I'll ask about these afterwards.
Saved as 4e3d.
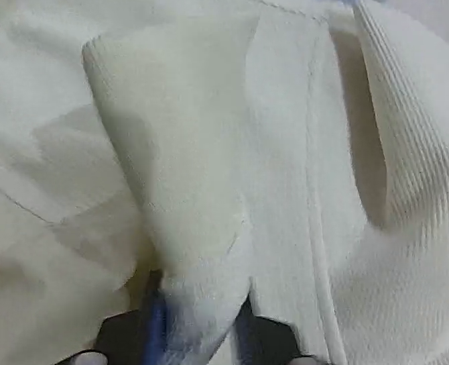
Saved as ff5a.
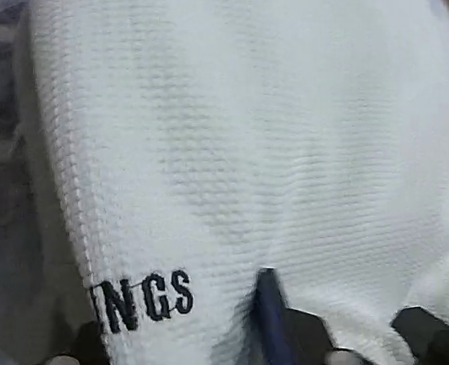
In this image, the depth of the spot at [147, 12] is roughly 12.2 cm.
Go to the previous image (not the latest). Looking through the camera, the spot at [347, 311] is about 17.6 cm away.
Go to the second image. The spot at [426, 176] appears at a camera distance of 18.5 cm.
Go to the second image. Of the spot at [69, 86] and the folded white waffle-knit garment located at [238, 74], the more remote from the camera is the folded white waffle-knit garment located at [238, 74].
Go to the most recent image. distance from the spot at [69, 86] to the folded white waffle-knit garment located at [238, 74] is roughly 5.6 cm
